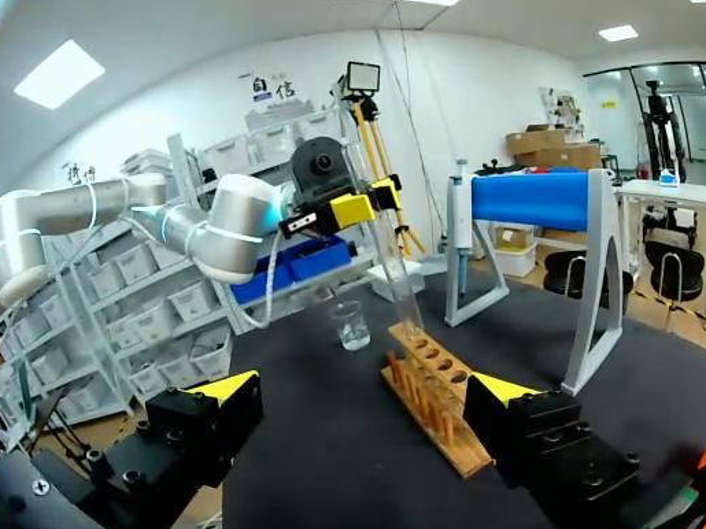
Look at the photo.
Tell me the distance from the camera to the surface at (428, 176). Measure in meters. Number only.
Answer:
2.69
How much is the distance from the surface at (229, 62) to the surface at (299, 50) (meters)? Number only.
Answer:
0.65
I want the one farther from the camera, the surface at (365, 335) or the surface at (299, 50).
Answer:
surface at (299, 50)
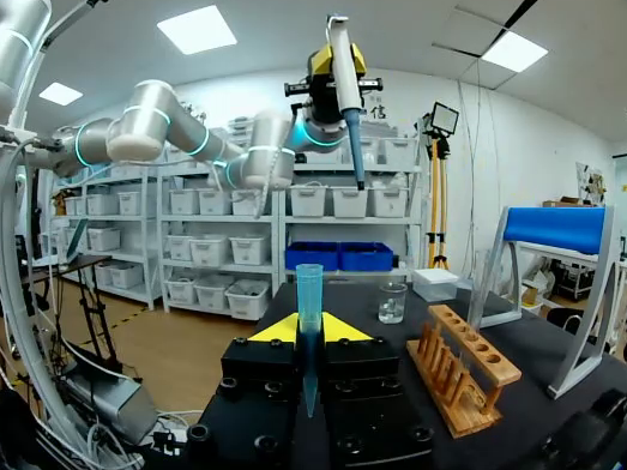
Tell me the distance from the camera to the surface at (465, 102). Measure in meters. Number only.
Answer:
2.29
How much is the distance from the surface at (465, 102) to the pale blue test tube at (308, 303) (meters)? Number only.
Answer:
3.24
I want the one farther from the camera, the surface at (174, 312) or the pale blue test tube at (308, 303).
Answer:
surface at (174, 312)
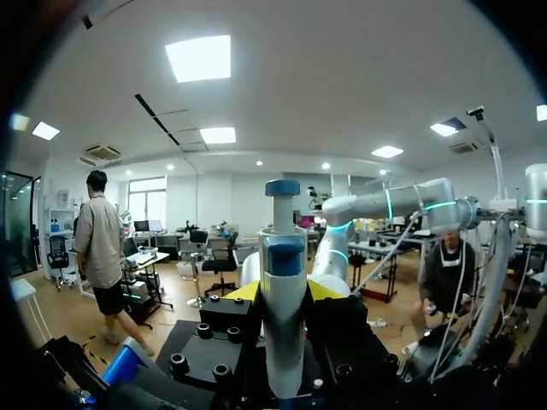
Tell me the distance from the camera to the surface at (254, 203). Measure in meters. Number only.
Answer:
5.20
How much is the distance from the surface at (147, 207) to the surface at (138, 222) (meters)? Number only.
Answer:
0.57
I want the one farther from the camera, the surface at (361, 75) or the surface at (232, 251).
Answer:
surface at (232, 251)
